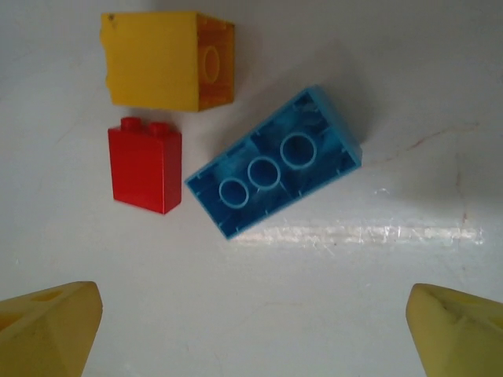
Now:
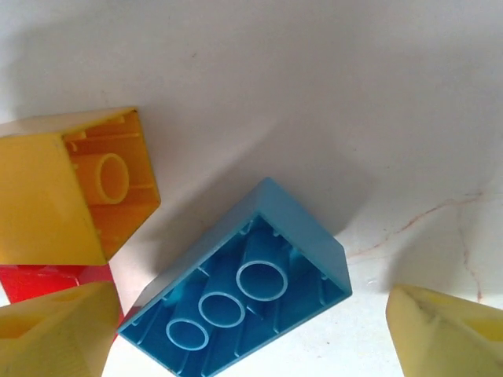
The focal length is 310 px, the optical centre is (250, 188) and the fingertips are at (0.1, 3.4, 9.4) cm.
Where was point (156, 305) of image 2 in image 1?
[217, 163]
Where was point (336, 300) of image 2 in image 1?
[349, 169]
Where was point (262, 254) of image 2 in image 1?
[303, 130]
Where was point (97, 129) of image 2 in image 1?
[212, 24]
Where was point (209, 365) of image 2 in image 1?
[244, 223]
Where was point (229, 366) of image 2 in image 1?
[259, 222]
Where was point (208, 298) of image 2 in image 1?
[256, 161]
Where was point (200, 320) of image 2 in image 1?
[245, 181]
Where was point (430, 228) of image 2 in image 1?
[433, 150]
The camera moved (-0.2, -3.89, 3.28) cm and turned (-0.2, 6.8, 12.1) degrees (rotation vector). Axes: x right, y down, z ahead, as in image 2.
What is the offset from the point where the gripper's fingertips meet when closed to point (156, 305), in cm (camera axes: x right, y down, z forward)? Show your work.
Same point in image 1: (217, 163)
Lens distortion: small
Without the rotation = (217, 163) rotated by (0.2, -6.8, -12.1) degrees = (175, 173)
Disparity in y = 173 − 305 = -132 px
Pixels from centre = 173 − 188 = -15 px
Depth = (focal length × move down − pixels from centre × move ahead) ÷ disparity = (310 × (-3.89) − (-15) × 3.28) ÷ (-132) = (-1205.9 − (-49.2)) ÷ (-132) = -1156.7 ÷ (-132) = 8.8 cm
Right of the camera = (x − centre x) × depth ÷ focal length = (156 − 250) × 8.8 ÷ 310 = -2.7 cm
Down from the camera = (y − centre y) × depth ÷ focal length = (305 − 188) × 8.8 ÷ 310 = 3.3 cm
From the fingertips = (right, down, depth) − fingertips = (-2.7, 3.3, 8.8) − (0.1, 3.4, 9.4) = (-2.8, -0.1, -0.6) cm
Is that point where the fingertips would close? maybe
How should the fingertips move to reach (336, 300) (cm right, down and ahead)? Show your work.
Same point in image 1: (349, 169)
Lens distortion: small
Without the rotation = (349, 169) rotated by (0.2, -6.8, -12.1) degrees = (304, 153)
Disparity in y = 153 − 300 = -147 px
Pixels from centre = 153 − 188 = -35 px
Depth = (focal length × move down − pixels from centre × move ahead) ÷ disparity = (310 × (-3.89) − (-35) × 3.28) ÷ (-147) = (-1205.9 − (-114.8)) ÷ (-147) = -1091.1 ÷ (-147) = 7.4 cm
Right of the camera = (x − centre x) × depth ÷ focal length = (336 − 250) × 7.4 ÷ 310 = 2.1 cm
Down from the camera = (y − centre y) × depth ÷ focal length = (300 − 188) × 7.4 ÷ 310 = 2.7 cm
From the fingertips = (right, down, depth) − fingertips = (2.1, 2.7, 7.4) − (0.1, 3.4, 9.4) = (2.0, -0.7, -2.0) cm
Is that point where the fingertips would close? maybe
